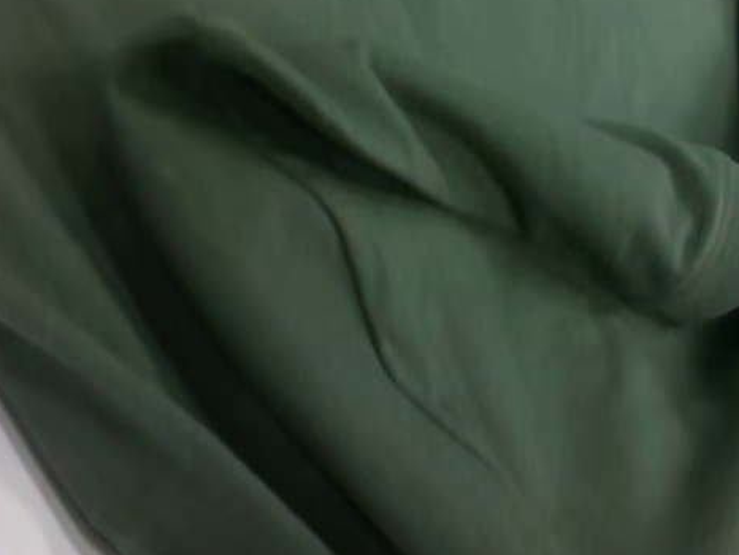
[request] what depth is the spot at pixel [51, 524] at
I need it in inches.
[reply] 6.4
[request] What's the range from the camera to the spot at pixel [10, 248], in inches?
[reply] 6.7
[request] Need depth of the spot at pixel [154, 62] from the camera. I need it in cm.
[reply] 19.7
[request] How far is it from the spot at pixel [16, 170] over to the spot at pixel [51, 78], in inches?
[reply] 0.9
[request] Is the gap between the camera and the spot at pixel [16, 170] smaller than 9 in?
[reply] yes
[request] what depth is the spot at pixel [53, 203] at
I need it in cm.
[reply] 17.8
